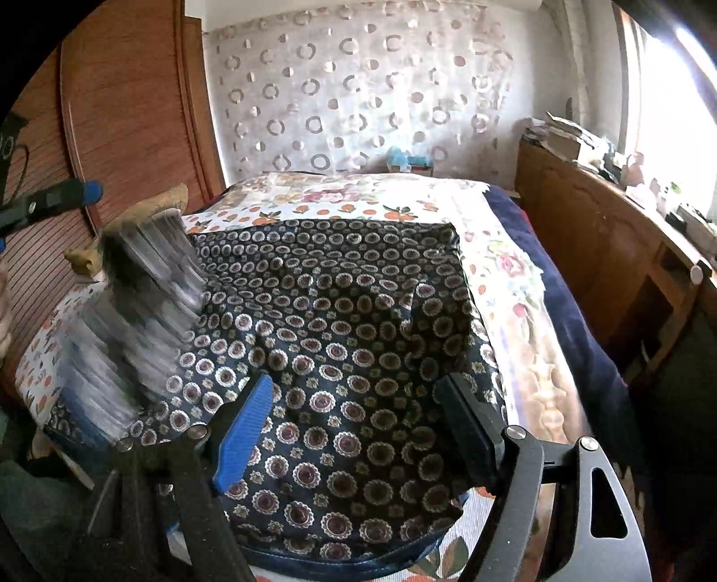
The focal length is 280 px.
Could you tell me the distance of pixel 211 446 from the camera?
68 mm

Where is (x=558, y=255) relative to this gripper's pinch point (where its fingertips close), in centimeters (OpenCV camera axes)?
(110.1, -30.2, 113.8)

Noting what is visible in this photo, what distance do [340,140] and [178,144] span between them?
1222mm

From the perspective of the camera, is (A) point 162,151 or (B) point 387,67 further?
(B) point 387,67

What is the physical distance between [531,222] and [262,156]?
2.034 meters

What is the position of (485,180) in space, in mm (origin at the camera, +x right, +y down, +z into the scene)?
(949, -940, 1845)

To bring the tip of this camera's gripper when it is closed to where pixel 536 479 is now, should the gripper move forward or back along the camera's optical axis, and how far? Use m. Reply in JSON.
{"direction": "back", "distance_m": 0.076}

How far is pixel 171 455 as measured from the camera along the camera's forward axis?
2.39 inches

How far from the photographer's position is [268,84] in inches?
60.27

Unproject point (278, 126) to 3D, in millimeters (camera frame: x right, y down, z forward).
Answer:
(-630, -1344, 1756)

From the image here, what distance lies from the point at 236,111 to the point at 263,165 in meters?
0.545

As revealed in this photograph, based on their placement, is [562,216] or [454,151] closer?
[562,216]

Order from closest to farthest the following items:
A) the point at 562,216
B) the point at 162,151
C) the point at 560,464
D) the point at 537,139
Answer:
the point at 560,464 → the point at 162,151 → the point at 562,216 → the point at 537,139

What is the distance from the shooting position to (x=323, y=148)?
185.2 cm

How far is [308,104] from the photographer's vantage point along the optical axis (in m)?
1.640

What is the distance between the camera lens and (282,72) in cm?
147.0

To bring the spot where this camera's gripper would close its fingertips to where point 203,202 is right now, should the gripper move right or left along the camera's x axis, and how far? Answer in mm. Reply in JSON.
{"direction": "left", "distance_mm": 805}

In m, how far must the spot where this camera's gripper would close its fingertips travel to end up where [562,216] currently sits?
1.625

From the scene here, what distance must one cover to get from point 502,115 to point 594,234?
1187 mm

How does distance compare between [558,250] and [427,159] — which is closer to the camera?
[558,250]

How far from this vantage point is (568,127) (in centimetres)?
120.9

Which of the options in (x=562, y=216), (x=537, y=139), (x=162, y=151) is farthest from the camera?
(x=537, y=139)

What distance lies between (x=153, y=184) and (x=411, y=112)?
167.5 centimetres

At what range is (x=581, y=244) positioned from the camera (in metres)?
1.060

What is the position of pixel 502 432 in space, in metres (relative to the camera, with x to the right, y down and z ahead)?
(0.045, 0.042, 0.075)

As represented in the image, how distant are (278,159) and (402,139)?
3.169 feet

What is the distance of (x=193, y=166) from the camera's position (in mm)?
1057
